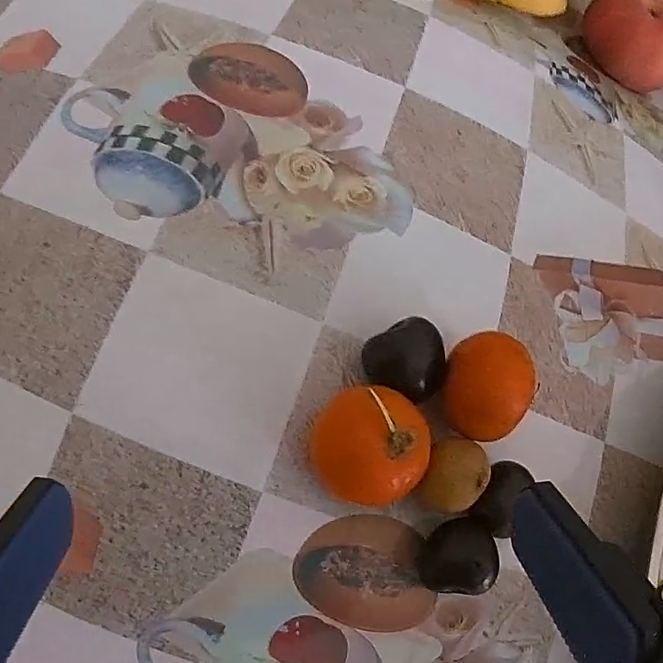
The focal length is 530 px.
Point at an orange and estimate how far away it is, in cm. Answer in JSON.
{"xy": [491, 380], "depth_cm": 15.6}
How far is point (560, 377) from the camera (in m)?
0.20
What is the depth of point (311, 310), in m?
0.18
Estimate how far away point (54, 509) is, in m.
0.10
